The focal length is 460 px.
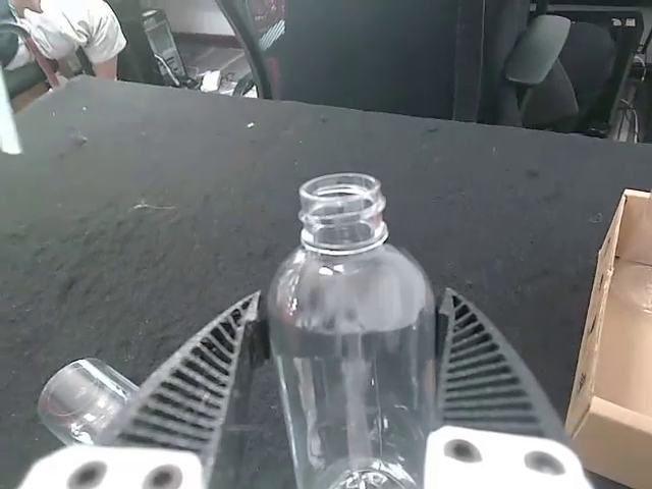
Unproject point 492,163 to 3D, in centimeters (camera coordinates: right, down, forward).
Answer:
(15.8, -7.1, 42.4)

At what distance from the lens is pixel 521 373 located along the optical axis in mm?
98

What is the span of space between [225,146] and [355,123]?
14.6 cm

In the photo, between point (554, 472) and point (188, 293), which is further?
point (188, 293)

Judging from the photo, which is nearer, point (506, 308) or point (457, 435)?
point (457, 435)

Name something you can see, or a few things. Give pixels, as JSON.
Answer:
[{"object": "clear plastic bottle", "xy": [351, 307]}]

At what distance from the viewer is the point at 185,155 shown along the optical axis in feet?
1.673

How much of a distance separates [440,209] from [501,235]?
2.14 inches

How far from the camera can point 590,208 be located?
365 millimetres

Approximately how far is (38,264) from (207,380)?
1.264ft

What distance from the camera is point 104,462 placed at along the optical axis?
77mm

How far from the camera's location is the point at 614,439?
21.7cm

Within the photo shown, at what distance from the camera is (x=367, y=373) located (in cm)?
11.9

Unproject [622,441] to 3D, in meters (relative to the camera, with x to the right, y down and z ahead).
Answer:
(0.142, 0.094, 0.215)

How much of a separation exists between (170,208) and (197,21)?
241.0 centimetres

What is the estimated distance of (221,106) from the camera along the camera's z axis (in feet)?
1.932

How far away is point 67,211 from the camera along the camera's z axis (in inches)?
18.38

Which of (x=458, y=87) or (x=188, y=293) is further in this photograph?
(x=458, y=87)
